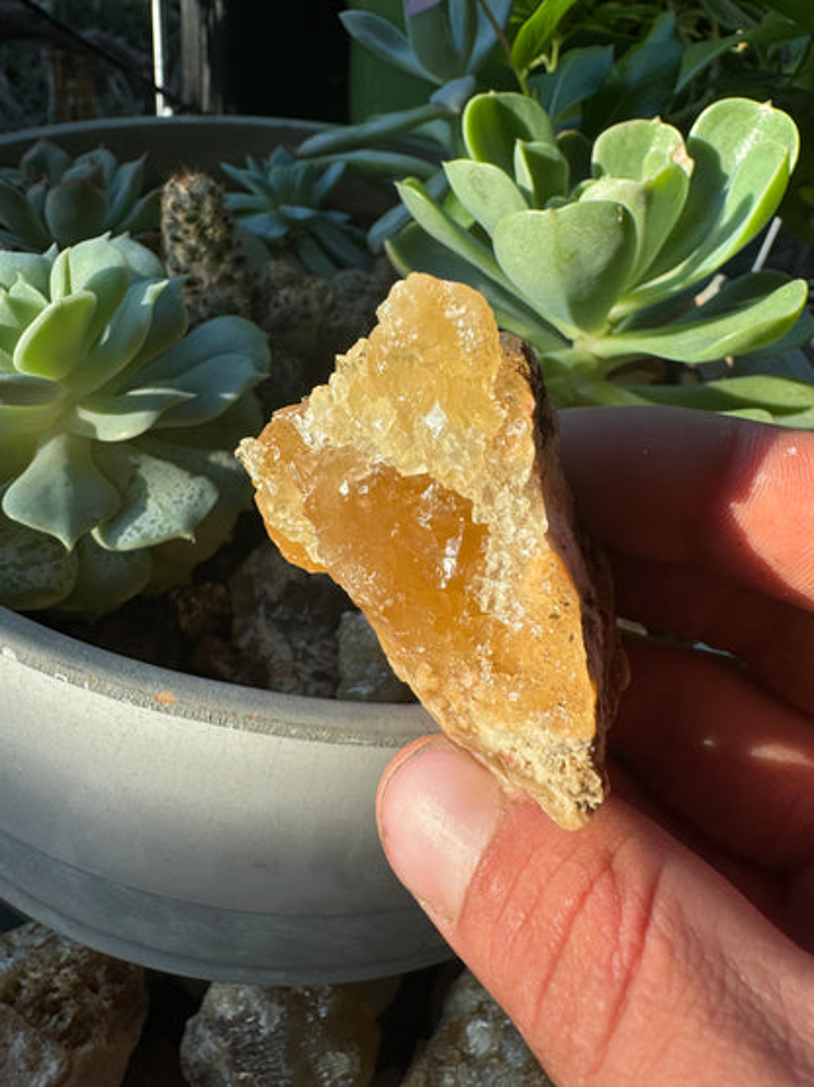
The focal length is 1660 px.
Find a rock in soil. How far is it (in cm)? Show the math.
Position in the image: (280, 1037)
Endpoints: (182, 1040), (378, 1037)
Size in pixels = sqrt((378 - 182)**2 + (1040 - 1037)**2) = 196 px
True size ~ 3.7 cm
Depth = focal length * true size / size in pixels = 1660 * 3.7 / 196 = 31.3 cm
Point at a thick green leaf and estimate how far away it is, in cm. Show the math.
Position in the image: (717, 326)
Endpoints: (597, 355), (805, 300)
Size in pixels = sqrt((805 - 597)**2 + (355 - 300)**2) = 215 px
True size ~ 3.8 cm
Depth = focal length * true size / size in pixels = 1660 * 3.8 / 215 = 29.3 cm
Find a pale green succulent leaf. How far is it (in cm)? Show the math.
Position in the image: (726, 190)
Endpoints: (642, 304), (769, 106)
Size in pixels = sqrt((769 - 642)**2 + (304 - 106)**2) = 235 px
True size ~ 4.2 cm
Depth = focal length * true size / size in pixels = 1660 * 4.2 / 235 = 29.7 cm
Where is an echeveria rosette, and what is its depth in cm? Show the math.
Position in the image: (296, 210)
Endpoints: (222, 163), (364, 265)
Size in pixels = sqrt((364 - 222)**2 + (265 - 163)**2) = 175 px
True size ~ 3.8 cm
Depth = focal length * true size / size in pixels = 1660 * 3.8 / 175 = 36.0 cm
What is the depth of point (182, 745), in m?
0.254
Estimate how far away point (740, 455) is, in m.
0.273
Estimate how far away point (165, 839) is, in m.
0.266
